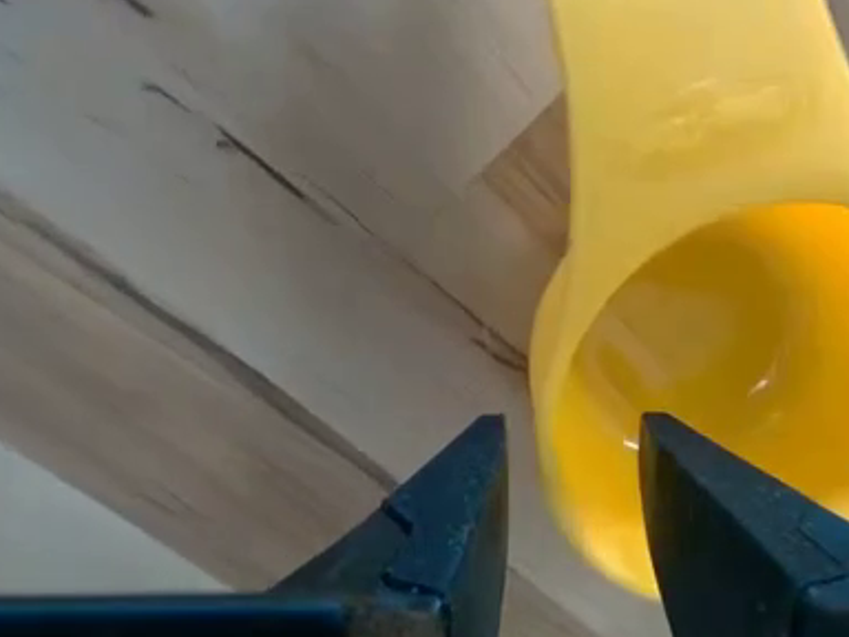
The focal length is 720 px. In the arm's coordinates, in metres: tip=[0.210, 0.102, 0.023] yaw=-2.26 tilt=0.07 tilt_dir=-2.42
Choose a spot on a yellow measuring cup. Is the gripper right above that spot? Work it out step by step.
Yellow measuring cup: at (766, 363)
Where the gripper would land: (582, 442)
Offset right in the picture ≈ 0.044 m
Offset up in the picture ≈ -0.004 m
Picture right, in the arm's axes = (cos(yaw), sin(yaw)) = (cos(-2.26), sin(-2.26)) = (-0.636, -0.772)
Picture up, in the arm's axes = (-sin(yaw), cos(yaw)) = (0.772, -0.636)
Move = offset right * picture right + offset up * picture up = 0.044 * (-0.636, -0.772) + (-0.004) * (0.772, -0.636) = (-0.031, -0.031) m
Goal = tip + move = (0.210, 0.102) + (-0.031, -0.031) = (0.179, 0.071) m
Length of the move = sqrt((-0.031)^2 + (-0.031)^2) = 0.044 m
Lined up (within 0.02 m)? 0.044 >= 0.02, so no
